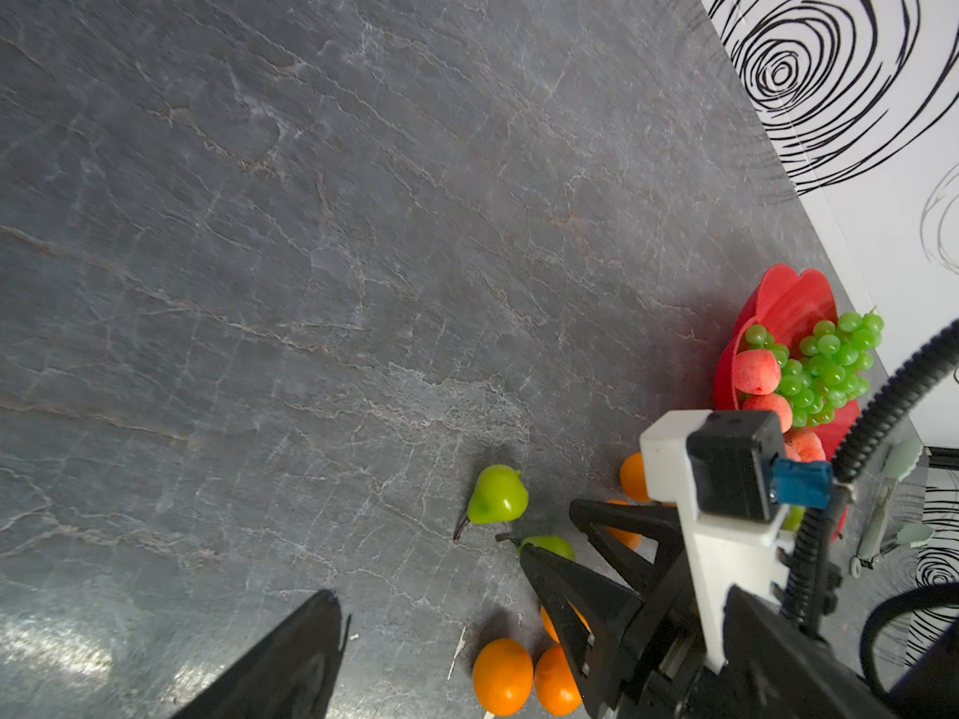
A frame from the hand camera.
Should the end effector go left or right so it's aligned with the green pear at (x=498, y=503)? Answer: It's left for the green pear at (x=498, y=503).
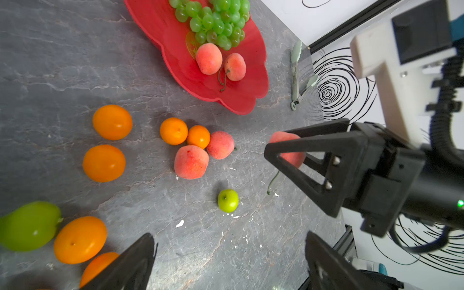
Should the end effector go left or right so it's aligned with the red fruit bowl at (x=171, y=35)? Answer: It's left for the red fruit bowl at (x=171, y=35).
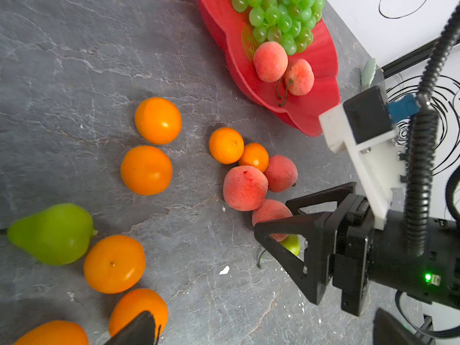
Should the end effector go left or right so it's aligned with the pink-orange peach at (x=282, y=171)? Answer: It's right for the pink-orange peach at (x=282, y=171).
